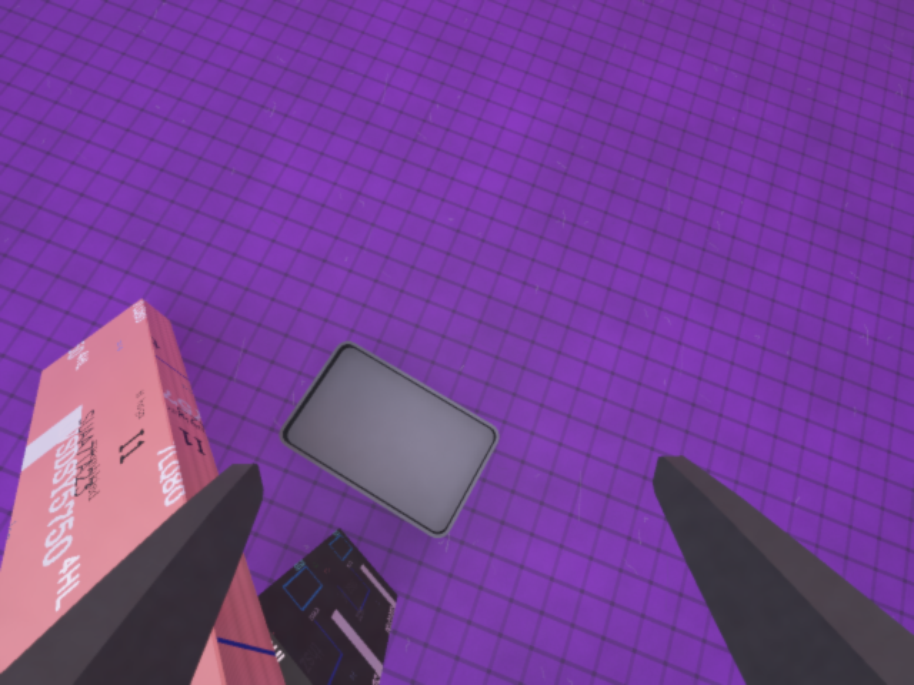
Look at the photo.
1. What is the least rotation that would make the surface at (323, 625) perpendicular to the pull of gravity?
90 deg
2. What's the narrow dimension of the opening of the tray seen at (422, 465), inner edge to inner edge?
59 mm
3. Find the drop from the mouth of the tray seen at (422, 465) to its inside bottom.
8 mm
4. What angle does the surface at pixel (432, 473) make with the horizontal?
0 deg
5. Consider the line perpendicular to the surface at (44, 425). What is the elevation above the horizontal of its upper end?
51 deg
